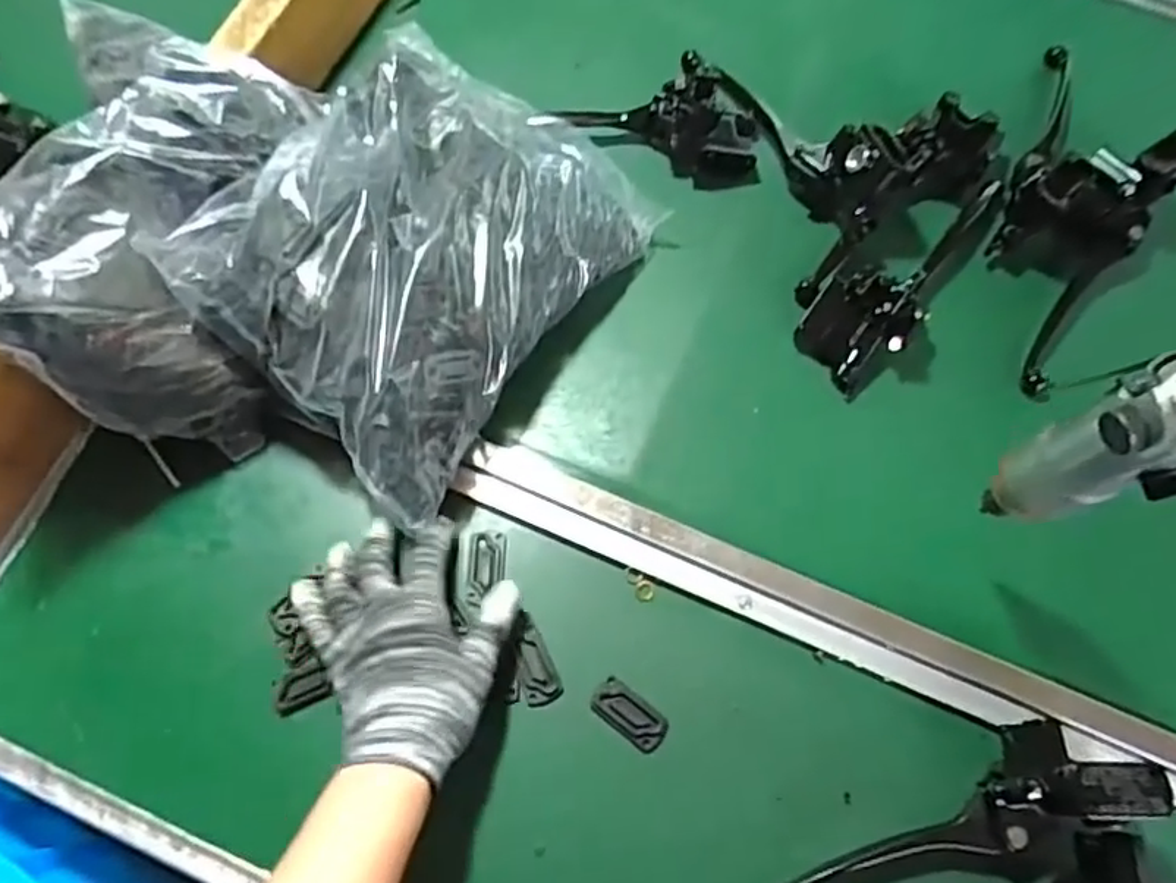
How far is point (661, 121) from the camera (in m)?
0.608
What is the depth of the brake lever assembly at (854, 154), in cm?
63.4
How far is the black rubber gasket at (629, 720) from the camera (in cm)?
50.6
